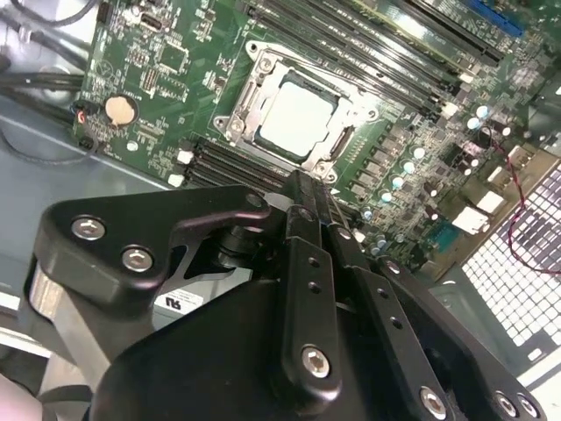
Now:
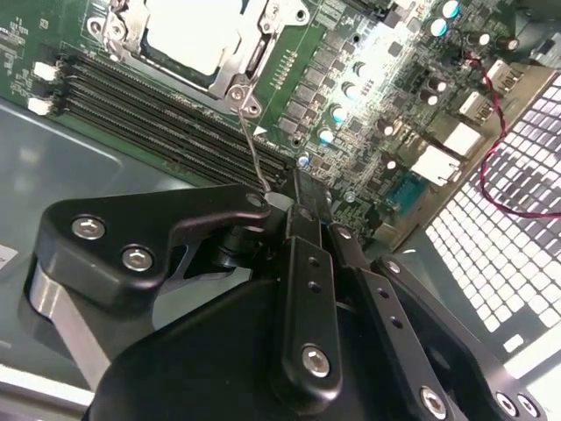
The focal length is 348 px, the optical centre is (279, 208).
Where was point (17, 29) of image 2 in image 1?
[160, 124]
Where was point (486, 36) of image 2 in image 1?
[508, 129]
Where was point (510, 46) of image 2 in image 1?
[525, 136]
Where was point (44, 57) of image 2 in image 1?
[187, 148]
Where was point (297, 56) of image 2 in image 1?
[367, 140]
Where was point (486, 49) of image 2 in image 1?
[508, 136]
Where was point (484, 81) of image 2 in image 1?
[505, 160]
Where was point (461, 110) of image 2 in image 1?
[489, 179]
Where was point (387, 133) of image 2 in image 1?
[432, 195]
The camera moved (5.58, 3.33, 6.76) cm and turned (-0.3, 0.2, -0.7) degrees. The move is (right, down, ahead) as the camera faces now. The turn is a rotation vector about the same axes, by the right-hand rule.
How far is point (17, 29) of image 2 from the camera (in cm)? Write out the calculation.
Same point in image 1: (160, 124)
Lens distortion: small
Corrected for the turn = (160, 124) rotated by (0.3, -0.2, 0.7) degrees = (160, 121)
Shift in x = 160 − 17 = 143 px
Pixels from centre = 160 − 279 = -119 px
Depth = (focal length × move right − pixels from centre × move ahead) / shift = (348 × 5.58 − (-119) × 6.76) / 143 = (1941.84 − (-804.44)) / 143 = 2746.28 / 143 = 19.2 cm
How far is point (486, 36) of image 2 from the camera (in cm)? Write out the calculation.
Same point in image 1: (508, 129)
Lens distortion: small
Corrected for the turn = (508, 129) rotated by (0.3, -0.2, 0.7) degrees = (507, 130)
Shift in y = 130 − 36 = 94 px
Pixels from centre = 130 − 208 = -78 px
Depth = (focal length × move down − pixels from centre × move ahead) / shift = (348 × 3.33 − (-78) × 6.76) / 94 = (1158.84 − (-527.28)) / 94 = 1686.12 / 94 = 17.9 cm
